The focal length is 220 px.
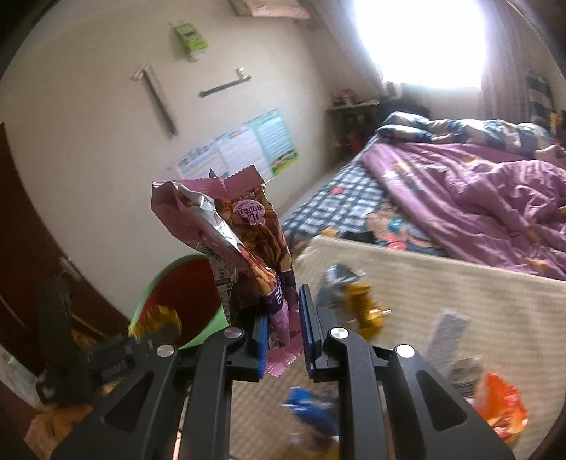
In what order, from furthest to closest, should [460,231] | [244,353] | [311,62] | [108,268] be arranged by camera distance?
[311,62], [108,268], [460,231], [244,353]

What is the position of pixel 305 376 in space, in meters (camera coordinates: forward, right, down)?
(0.236, 0.027, 0.174)

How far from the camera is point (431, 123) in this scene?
47.56 inches

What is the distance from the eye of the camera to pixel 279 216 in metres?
2.164

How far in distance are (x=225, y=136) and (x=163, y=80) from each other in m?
0.706

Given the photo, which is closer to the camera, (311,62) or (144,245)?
(144,245)

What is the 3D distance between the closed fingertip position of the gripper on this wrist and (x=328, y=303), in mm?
173

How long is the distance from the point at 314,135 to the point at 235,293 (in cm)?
255.0

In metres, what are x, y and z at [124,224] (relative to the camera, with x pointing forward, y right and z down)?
(1.160, -1.059, -0.092)

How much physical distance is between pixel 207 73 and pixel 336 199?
1417 millimetres

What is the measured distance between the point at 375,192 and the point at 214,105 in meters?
1.349

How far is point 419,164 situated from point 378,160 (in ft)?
0.909

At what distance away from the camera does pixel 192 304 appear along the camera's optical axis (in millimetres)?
464

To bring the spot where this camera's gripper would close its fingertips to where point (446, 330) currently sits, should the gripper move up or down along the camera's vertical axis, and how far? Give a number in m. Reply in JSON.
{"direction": "down", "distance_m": 0.060}

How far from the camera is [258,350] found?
71 mm

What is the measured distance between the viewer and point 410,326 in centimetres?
23.3

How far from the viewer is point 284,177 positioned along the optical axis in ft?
6.952

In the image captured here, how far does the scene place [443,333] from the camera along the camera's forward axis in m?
0.166

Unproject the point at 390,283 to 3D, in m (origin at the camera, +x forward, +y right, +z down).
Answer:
(0.293, 0.158, 0.067)

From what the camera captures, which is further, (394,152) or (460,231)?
(394,152)

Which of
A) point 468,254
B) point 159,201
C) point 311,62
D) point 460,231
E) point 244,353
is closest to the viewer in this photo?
point 244,353

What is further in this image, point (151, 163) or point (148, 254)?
point (148, 254)

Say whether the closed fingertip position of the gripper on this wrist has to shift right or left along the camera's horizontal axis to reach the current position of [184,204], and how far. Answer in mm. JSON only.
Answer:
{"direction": "left", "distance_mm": 45}

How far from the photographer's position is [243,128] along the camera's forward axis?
166.3 cm

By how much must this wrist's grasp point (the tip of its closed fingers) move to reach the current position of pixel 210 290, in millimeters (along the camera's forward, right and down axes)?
(329, -166, 79)

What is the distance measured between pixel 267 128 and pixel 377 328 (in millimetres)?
1972

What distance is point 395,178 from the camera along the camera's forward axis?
1.052m
